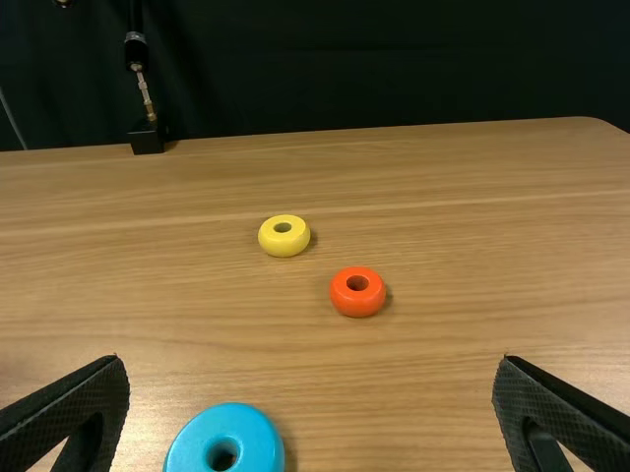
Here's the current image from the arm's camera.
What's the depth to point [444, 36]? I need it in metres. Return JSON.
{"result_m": 0.622}

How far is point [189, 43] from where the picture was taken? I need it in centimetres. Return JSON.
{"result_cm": 63.8}

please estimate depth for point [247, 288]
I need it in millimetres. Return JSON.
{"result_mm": 326}

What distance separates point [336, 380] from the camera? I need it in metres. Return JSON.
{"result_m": 0.252}

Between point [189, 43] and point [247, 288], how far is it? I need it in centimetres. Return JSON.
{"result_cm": 50.7}

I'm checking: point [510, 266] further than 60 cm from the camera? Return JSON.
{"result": false}

